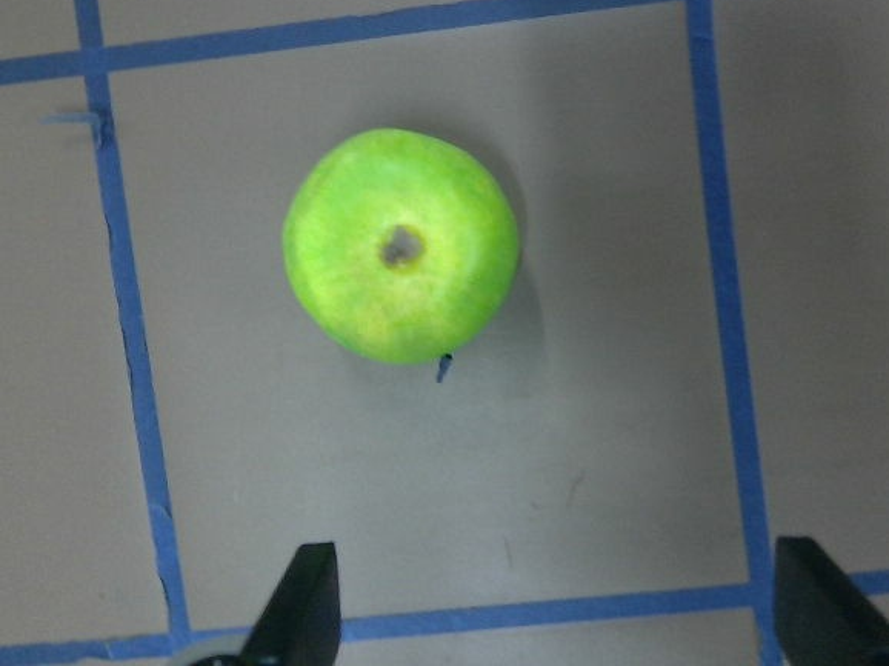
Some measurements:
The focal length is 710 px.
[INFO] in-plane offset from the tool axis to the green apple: 4.2 centimetres left, 6.9 centimetres up
